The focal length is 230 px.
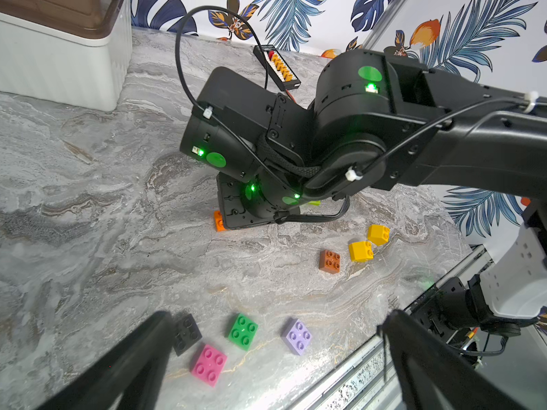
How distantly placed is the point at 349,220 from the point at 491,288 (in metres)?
0.249

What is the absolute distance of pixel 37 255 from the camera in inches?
11.19

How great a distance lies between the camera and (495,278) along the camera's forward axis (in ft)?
1.176

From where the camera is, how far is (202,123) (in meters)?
0.168

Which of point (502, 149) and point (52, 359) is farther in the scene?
point (52, 359)

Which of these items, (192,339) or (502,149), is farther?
(192,339)

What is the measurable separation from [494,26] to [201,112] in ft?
2.731

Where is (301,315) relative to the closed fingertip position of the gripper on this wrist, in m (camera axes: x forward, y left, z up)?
(0.279, -0.042, -0.119)

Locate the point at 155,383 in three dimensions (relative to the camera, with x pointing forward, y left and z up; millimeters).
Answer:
(88, 43, -61)

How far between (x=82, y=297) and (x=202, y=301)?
137mm

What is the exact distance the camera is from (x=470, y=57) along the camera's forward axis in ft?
1.990

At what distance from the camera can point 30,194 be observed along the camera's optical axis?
0.304m

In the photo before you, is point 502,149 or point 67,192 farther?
point 67,192

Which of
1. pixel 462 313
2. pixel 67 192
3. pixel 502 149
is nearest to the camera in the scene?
pixel 502 149

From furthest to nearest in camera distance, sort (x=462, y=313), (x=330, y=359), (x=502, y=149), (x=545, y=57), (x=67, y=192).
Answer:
(x=545, y=57) > (x=462, y=313) > (x=330, y=359) > (x=67, y=192) > (x=502, y=149)

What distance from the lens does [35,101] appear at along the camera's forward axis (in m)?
0.349

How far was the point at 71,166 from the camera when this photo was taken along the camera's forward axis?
0.335 meters

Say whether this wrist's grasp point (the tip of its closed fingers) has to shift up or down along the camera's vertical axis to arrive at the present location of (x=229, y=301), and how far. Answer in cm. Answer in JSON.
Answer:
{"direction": "down", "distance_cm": 8.5}

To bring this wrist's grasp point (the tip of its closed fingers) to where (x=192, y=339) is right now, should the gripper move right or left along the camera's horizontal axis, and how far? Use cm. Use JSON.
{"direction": "left", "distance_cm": 10.1}

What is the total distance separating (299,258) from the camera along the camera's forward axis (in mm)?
415

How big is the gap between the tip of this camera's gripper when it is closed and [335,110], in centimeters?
11.8

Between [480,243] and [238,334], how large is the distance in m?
0.746

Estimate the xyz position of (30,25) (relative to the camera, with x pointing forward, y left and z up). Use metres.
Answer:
(0.258, 0.274, 0.190)

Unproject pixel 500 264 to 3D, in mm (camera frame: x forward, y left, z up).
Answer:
(349, -355, -87)

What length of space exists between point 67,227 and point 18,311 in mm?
93

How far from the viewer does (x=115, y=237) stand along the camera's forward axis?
321 mm

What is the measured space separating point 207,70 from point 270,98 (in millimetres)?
425
